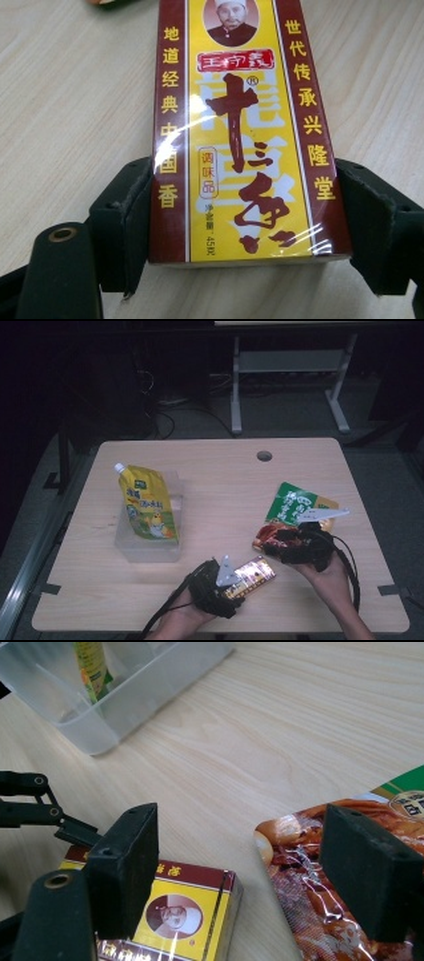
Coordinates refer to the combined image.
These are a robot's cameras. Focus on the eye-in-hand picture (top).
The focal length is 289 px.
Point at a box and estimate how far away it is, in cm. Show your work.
Location: (244, 133)
Edge pixels: (154, 133), (327, 133)
Apparent size = 327 - 154 = 173 px
True size ~ 5.2 cm
Depth = focal length * true size / apparent size = 289 * 5.2 / 173 = 8.7 cm
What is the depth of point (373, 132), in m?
0.120
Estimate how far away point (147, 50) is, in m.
0.141
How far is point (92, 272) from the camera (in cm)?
5.2
